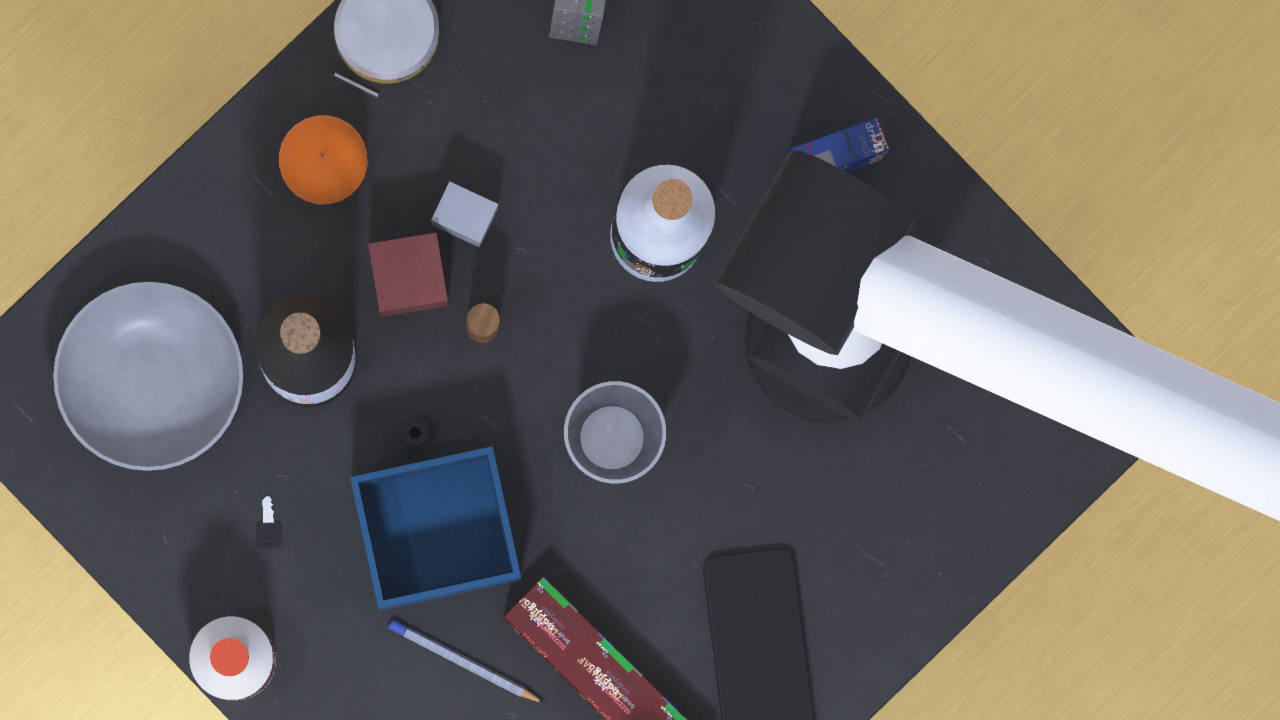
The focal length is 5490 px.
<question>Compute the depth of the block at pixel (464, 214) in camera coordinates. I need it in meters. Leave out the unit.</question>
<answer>4.42</answer>
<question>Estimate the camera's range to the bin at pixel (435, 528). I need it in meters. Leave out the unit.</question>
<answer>4.45</answer>
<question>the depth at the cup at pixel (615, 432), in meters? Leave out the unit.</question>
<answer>4.46</answer>
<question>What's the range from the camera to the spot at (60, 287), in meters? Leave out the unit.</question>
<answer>4.45</answer>
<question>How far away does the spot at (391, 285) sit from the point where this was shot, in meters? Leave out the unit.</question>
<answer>4.41</answer>
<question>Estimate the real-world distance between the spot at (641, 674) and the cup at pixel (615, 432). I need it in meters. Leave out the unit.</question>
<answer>0.20</answer>
